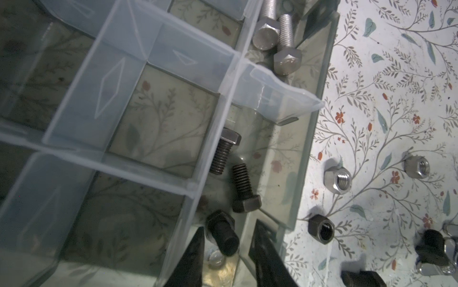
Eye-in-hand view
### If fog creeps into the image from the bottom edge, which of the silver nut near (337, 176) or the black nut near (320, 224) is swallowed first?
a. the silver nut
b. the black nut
b

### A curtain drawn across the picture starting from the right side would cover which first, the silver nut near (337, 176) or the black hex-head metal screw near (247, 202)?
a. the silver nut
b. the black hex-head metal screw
a

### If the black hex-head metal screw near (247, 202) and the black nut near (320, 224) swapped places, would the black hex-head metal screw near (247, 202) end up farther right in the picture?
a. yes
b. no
a

